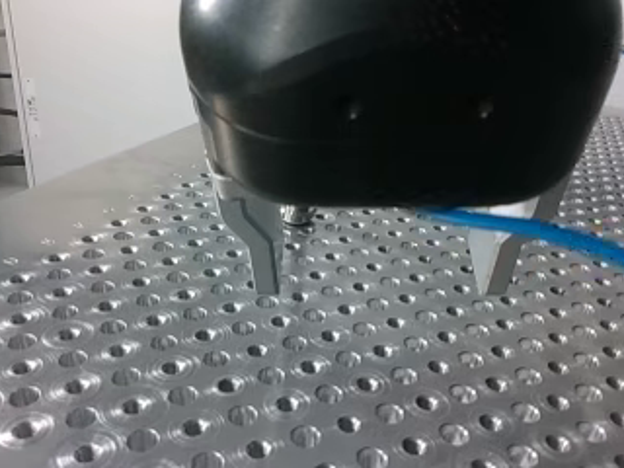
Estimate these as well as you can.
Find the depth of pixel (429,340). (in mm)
about 218 mm
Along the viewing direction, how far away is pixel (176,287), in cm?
about 23.7 cm
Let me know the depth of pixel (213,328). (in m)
about 0.214 m
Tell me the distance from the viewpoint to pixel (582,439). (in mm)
about 177 mm
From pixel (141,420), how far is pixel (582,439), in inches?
about 5.2 in
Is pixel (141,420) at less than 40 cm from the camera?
yes
